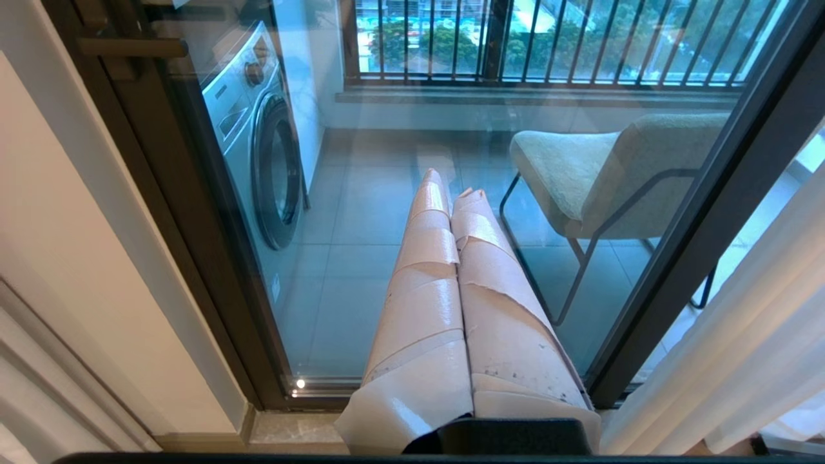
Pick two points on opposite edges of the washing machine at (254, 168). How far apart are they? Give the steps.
Physical span ≈ 11.9 cm
Endpoints: (230, 176), (299, 154)
Span in the image = √((299 − 230)² + (176 − 154)²) = 72 px
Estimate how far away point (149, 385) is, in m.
0.87
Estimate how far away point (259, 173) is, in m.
0.68
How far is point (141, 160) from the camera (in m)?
0.58
